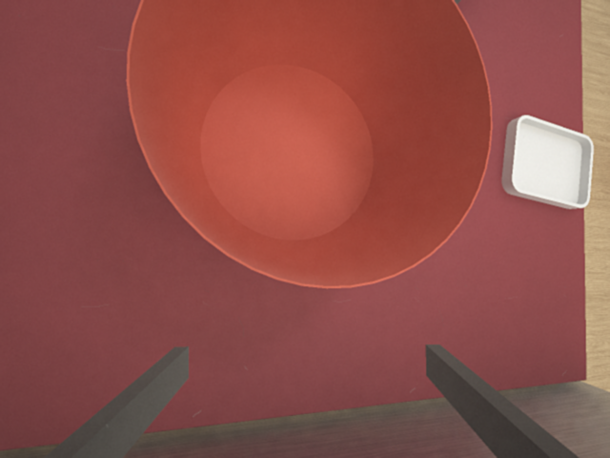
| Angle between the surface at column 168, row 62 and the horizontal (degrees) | 81 |
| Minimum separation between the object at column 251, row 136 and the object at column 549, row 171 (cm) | 15.8 |
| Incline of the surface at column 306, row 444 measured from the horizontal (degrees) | 90 |
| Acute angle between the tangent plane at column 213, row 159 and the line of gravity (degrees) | 90 |
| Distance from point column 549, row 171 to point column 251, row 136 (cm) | 38.0 |
